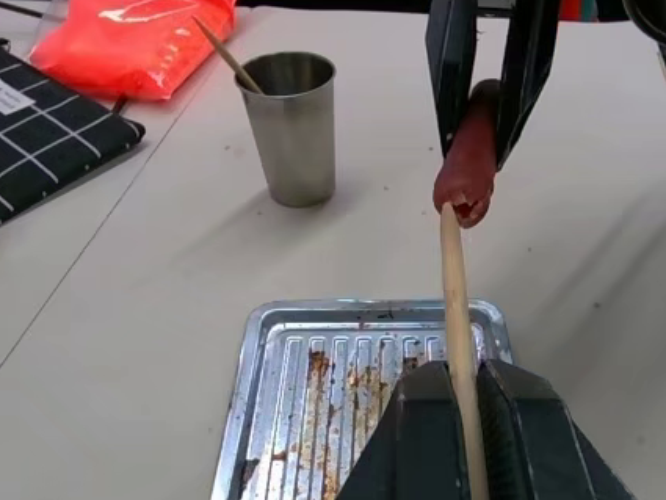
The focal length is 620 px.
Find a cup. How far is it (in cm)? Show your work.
Pixel: (292, 129)
Opposite edges: (285, 52), (285, 204)
Size in pixels = 204 - 52 = 152 px
Actual size ≈ 9.6 cm
Depth = focal length · actual size / size in pixels = 620 · 9.6 / 152 = 39.2 cm
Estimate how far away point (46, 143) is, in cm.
44.2
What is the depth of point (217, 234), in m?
0.400
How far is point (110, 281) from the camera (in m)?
0.369
